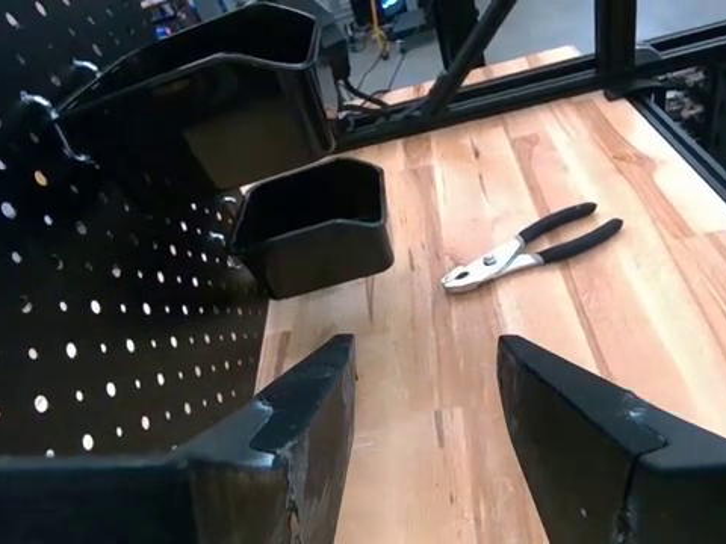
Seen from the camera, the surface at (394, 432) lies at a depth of 308 mm.
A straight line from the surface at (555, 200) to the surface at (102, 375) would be 382 mm long.
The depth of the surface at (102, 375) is 221 mm.
